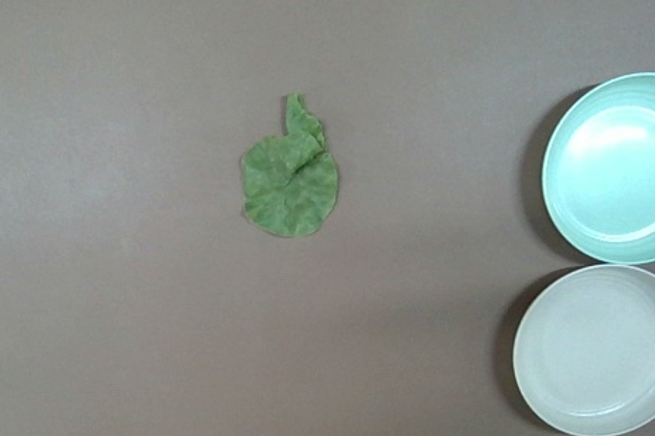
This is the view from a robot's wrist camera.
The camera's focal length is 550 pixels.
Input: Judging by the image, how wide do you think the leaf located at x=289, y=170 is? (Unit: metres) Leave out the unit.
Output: 0.106
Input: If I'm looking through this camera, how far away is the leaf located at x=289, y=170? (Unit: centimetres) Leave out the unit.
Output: 58.6
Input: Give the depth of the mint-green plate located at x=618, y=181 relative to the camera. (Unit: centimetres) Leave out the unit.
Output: 58.9
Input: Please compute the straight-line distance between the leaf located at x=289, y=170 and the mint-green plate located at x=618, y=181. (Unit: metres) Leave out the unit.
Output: 0.358
